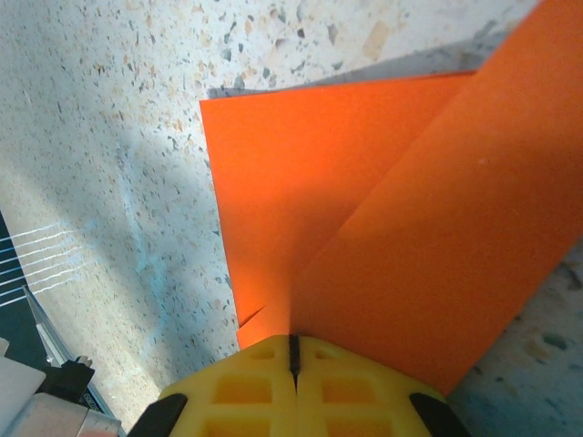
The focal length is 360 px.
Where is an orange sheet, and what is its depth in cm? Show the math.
Location: (440, 257)
Edge pixels: (401, 160), (537, 285)
Span in pixels = sqrt((537 - 401)^2 + (285 - 160)^2) = 185 px
True span: about 2.6 cm
Depth = focal length * true span / span in pixels = 360 * 2.6 / 185 = 5.1 cm
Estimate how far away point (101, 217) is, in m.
0.181
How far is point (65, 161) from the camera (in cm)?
19.6
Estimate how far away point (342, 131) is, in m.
0.062
